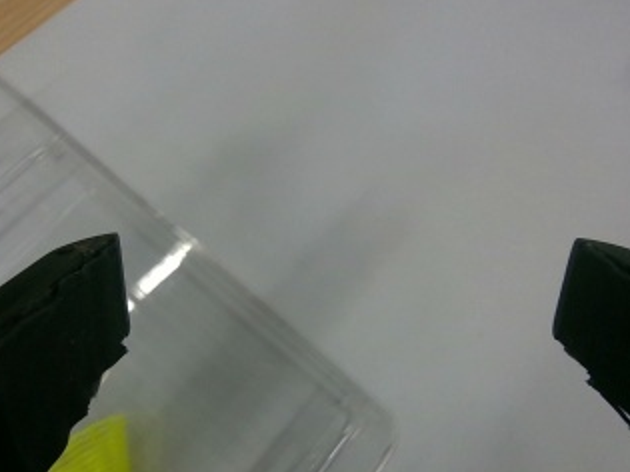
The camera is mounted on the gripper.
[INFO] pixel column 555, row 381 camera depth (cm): 25
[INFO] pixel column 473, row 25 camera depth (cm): 32
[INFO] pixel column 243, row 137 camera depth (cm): 28
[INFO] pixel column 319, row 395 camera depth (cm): 24
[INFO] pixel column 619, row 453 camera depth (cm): 24
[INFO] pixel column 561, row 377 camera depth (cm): 25
